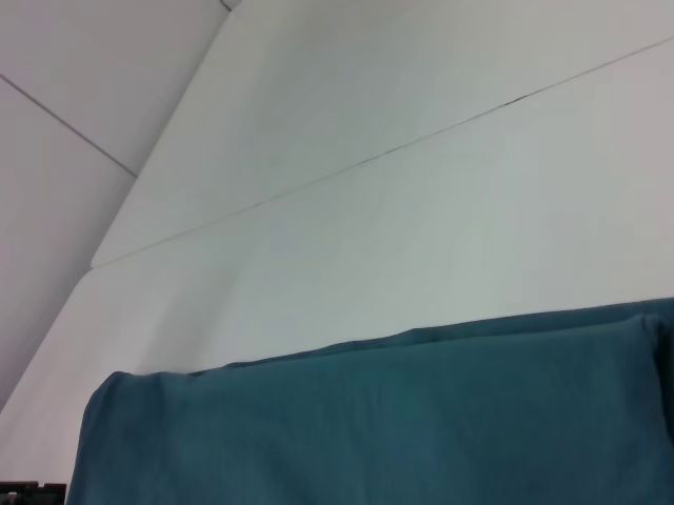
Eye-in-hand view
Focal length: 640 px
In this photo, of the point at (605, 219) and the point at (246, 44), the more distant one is the point at (246, 44).
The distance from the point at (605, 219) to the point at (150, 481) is 36.5 centimeters.
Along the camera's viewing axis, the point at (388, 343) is 39.1 centimeters out.
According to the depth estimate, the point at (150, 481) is 47.8 centimeters from the camera.
